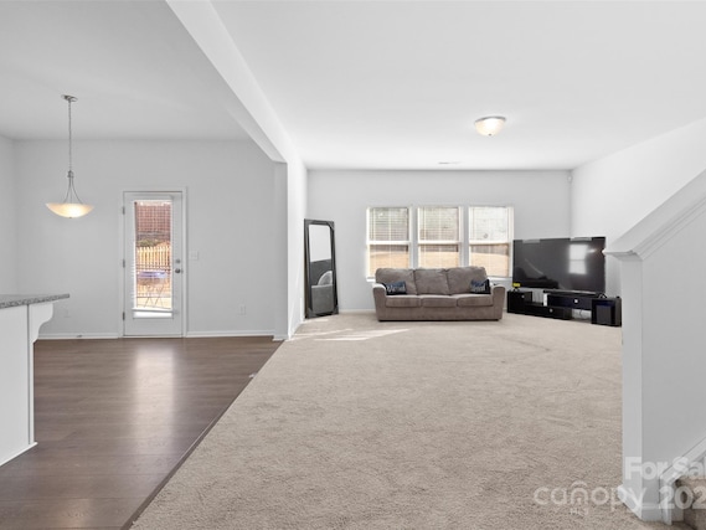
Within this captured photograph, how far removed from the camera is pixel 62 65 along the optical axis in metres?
3.69

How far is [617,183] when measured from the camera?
22.4 feet

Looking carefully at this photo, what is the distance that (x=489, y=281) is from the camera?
7951 mm

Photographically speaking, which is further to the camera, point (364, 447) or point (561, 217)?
point (561, 217)

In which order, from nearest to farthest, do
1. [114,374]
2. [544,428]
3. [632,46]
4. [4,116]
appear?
[544,428] → [632,46] → [114,374] → [4,116]

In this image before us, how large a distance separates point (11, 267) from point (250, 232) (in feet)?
10.7

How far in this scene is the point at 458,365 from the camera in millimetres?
4336

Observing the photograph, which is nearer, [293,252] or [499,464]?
[499,464]

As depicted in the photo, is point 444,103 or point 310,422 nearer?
point 310,422

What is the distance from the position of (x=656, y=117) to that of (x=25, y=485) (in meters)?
6.51

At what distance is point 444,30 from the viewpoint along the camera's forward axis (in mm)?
3138

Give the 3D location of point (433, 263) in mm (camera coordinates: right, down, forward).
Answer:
(1535, -22, 8489)

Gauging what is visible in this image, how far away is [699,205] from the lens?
1725 millimetres

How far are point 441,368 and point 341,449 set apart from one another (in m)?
1.99

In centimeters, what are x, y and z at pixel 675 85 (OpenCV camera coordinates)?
(302, -168, 417)

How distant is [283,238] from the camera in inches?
228

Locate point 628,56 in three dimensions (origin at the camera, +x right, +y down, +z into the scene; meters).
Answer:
(2.20, -1.66, 3.55)

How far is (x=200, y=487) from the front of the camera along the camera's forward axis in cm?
211

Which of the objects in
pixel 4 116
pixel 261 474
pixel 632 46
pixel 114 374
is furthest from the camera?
pixel 4 116

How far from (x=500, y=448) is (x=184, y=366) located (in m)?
3.27

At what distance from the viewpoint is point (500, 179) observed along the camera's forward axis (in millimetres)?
8379

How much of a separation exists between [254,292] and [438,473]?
4.60 meters

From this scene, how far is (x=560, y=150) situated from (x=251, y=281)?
502 centimetres
